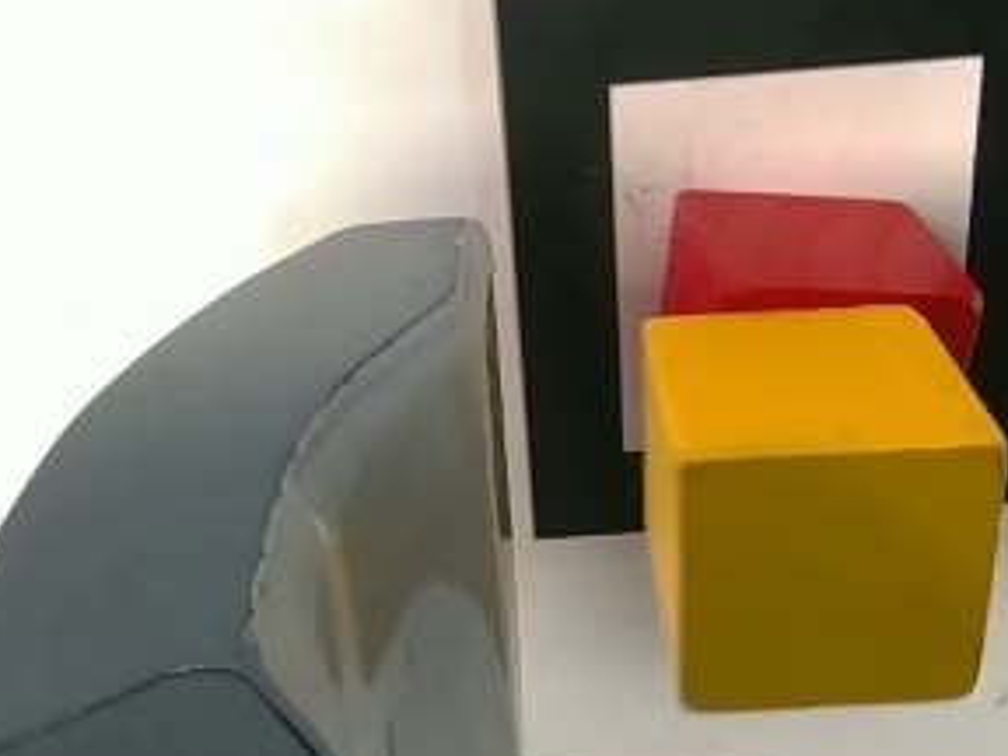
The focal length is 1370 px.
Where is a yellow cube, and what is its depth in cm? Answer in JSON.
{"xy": [820, 446], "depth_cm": 16.9}
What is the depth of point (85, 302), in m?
0.242
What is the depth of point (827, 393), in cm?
17.9
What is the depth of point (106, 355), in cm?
24.7
